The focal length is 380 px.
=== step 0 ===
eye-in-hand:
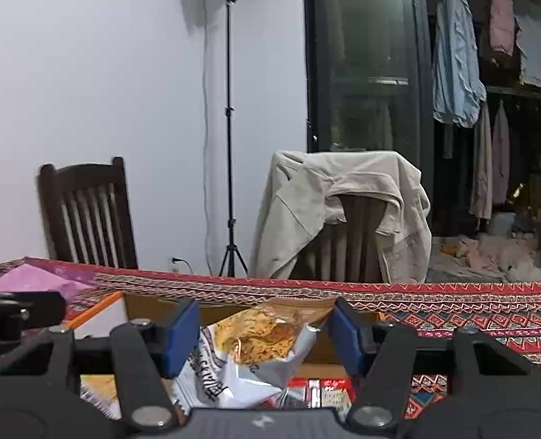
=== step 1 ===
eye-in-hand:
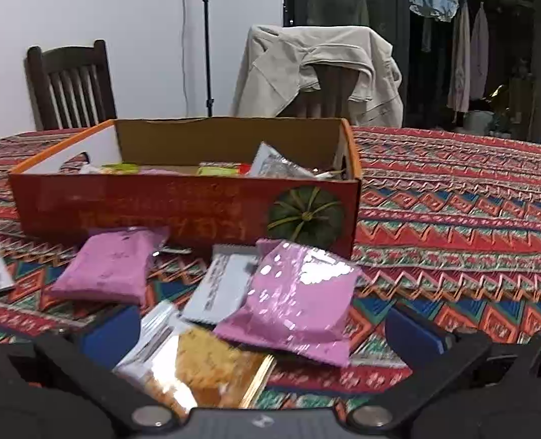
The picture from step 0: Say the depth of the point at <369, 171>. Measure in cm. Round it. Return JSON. {"value_cm": 115}
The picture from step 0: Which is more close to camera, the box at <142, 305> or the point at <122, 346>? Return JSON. {"value": "point at <122, 346>"}
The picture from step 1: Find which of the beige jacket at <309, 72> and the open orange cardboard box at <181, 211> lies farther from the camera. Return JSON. {"value": "beige jacket"}
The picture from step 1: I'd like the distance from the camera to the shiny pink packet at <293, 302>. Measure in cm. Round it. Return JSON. {"value_cm": 21}
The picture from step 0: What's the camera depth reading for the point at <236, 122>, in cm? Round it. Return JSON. {"value_cm": 185}
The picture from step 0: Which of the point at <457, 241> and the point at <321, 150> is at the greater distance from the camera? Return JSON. {"value": "point at <457, 241>"}
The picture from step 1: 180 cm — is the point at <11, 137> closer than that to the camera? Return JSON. {"value": true}
